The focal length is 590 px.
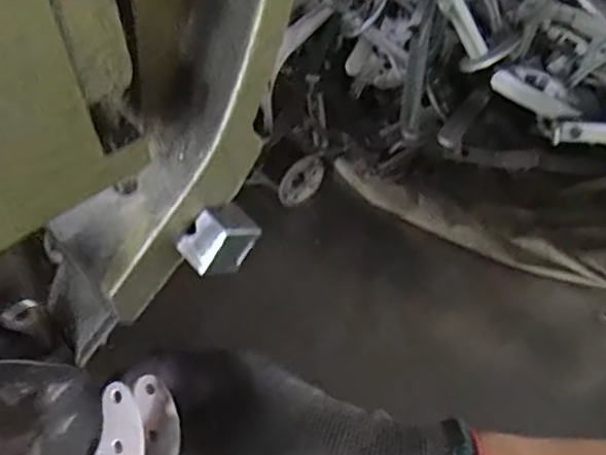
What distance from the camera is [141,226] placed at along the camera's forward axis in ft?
0.680

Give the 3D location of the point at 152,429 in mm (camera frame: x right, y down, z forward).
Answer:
(-54, 72, 212)

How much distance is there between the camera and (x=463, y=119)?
40.3cm

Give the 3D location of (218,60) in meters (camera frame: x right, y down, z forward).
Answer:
(-0.026, -0.051, 0.182)

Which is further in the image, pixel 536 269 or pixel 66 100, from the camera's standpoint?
pixel 536 269

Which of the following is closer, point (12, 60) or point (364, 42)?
point (12, 60)

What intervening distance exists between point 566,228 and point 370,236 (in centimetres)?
15.0

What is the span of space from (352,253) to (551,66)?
22.3 cm

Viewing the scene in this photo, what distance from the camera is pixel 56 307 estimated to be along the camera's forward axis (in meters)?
0.263

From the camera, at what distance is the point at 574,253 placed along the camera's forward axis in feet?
1.388

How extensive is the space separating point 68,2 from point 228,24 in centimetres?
5.9

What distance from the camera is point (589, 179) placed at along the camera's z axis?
46.6 centimetres

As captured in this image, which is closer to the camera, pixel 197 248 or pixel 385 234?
pixel 197 248

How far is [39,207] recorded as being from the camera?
0.151 m

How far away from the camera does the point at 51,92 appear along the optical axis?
5.27 inches

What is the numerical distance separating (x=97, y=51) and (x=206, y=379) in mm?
178

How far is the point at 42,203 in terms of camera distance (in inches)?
5.93

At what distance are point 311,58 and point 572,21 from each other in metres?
0.198

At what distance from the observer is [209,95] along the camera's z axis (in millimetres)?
186

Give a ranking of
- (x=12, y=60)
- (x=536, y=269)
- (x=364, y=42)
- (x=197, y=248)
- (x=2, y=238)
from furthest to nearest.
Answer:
(x=536, y=269) > (x=364, y=42) > (x=197, y=248) > (x=2, y=238) > (x=12, y=60)

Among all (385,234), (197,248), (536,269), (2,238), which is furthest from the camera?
(385,234)

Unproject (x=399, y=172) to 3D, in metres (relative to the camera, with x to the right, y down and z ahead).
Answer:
(0.073, -0.041, 0.448)
